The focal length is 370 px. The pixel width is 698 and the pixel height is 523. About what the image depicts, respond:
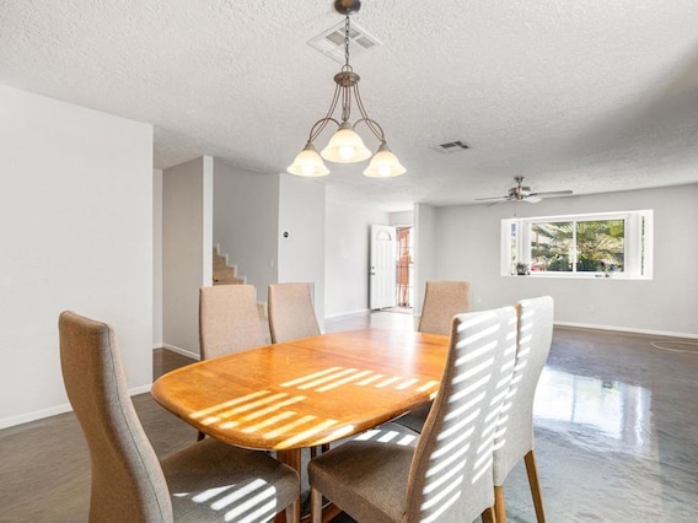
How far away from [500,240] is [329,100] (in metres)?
5.79

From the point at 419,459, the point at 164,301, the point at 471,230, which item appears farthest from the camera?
the point at 471,230

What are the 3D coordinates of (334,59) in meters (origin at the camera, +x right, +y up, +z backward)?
(-0.09, 1.21, -2.19)

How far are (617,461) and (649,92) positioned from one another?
8.26ft

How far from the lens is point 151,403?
3035 mm

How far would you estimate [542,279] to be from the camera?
22.9 ft

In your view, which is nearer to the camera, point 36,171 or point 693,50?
point 693,50

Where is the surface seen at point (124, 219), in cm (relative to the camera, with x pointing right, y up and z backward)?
(-196, 37, -315)

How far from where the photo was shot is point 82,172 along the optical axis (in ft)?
9.56

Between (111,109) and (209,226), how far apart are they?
1.51m

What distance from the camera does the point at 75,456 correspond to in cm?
222

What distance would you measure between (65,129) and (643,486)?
450cm

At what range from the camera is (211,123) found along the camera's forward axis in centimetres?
325

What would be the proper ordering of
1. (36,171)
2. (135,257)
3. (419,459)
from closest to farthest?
(419,459), (36,171), (135,257)

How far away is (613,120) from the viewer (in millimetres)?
3180

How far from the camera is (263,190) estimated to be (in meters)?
5.31

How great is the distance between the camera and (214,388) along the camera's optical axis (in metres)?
1.39

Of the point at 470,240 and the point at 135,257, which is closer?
the point at 135,257

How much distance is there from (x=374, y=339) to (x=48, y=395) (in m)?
2.55

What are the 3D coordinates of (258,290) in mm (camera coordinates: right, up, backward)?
(-1311, -419, -5263)

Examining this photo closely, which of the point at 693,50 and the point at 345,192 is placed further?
the point at 345,192

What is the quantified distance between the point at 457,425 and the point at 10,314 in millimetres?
3153

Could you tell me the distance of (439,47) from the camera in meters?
2.09
